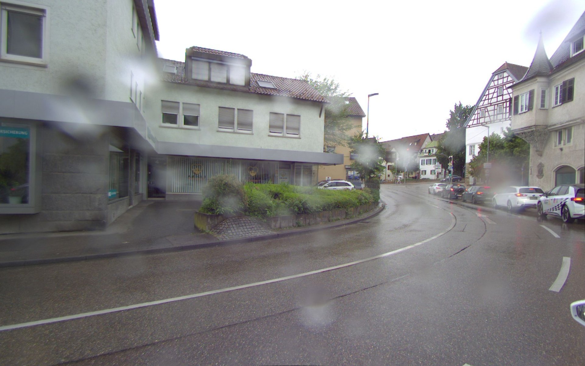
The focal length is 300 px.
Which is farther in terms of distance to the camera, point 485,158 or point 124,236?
point 485,158

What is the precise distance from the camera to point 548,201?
13.5 m

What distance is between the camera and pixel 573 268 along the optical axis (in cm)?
1166

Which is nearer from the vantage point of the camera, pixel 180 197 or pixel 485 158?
pixel 180 197

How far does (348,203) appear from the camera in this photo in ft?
47.0

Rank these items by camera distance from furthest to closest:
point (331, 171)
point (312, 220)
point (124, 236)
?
1. point (331, 171)
2. point (312, 220)
3. point (124, 236)

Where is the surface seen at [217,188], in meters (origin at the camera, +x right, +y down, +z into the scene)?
(-2.45, 0.09, 9.51)

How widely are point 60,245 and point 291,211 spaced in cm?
700

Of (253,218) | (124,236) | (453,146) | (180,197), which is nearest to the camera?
(124,236)

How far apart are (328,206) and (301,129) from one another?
29.3 ft

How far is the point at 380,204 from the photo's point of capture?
1937 cm

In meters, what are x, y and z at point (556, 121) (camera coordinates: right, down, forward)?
(18.57, -4.34, 21.26)

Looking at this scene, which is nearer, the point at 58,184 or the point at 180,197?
the point at 58,184

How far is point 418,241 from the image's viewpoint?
321 inches

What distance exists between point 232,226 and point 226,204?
0.74 m

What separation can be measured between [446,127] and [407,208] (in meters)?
66.2

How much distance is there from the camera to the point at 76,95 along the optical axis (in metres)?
8.45

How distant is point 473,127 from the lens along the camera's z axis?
52786 mm

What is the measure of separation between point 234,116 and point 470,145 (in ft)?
162

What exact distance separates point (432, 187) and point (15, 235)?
39.9 meters

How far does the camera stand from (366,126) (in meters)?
23.7

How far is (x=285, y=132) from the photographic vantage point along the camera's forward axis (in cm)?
2019

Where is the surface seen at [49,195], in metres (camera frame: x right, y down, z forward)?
(-6.76, 0.26, 8.25)
